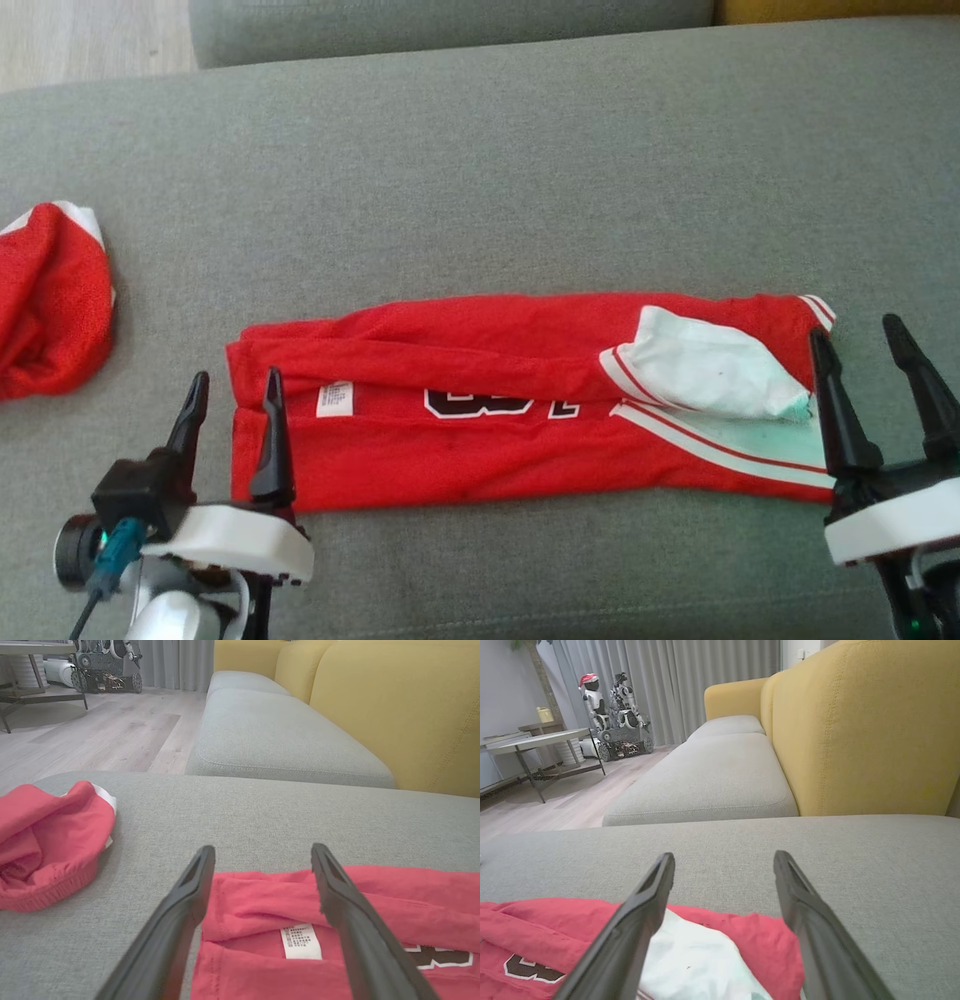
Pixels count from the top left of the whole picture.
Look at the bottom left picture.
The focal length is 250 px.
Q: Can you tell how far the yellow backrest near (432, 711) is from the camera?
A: That's 572 millimetres.
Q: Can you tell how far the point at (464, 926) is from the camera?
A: That's 172 millimetres.
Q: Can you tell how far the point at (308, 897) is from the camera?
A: That's 187 millimetres.
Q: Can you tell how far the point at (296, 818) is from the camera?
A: That's 318 millimetres.
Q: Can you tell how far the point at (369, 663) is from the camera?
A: That's 869 millimetres.
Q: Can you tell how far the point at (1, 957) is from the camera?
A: That's 166 millimetres.
